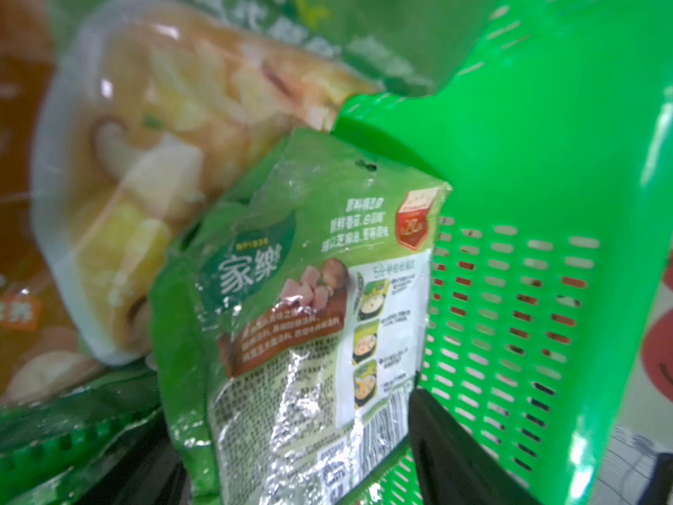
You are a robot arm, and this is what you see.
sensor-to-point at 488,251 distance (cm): 13.3
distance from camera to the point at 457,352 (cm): 14.7
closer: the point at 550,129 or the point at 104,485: point at 104,485
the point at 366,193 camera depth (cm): 9.2
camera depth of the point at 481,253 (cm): 13.5
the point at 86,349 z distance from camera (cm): 5.7
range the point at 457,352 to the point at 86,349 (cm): 14.7
